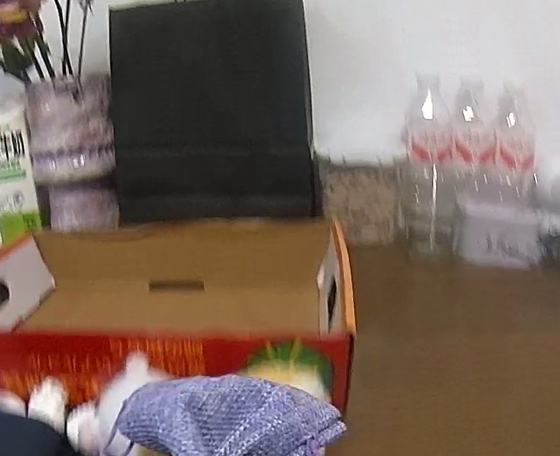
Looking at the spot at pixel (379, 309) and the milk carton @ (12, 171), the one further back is the milk carton @ (12, 171).
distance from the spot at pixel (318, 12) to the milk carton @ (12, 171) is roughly 50.1cm
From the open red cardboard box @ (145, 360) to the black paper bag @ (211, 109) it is 40.9cm.
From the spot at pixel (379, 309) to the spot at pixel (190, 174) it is 31.0cm.
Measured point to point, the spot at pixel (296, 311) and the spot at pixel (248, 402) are 34.3cm apart.
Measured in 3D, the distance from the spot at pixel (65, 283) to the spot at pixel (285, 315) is 25.5cm.
